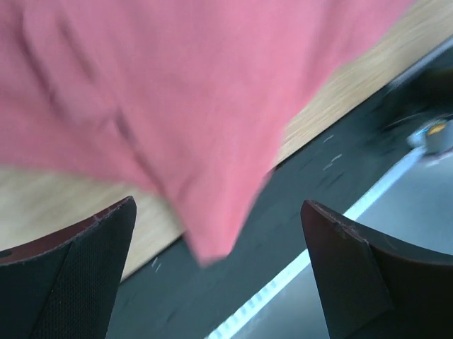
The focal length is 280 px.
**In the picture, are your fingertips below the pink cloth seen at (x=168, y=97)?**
Yes

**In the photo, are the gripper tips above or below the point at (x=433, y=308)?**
Above

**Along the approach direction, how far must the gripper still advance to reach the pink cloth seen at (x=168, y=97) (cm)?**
Roughly 11.6 centimetres

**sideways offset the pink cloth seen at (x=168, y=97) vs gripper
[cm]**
Left: 4.5 centimetres

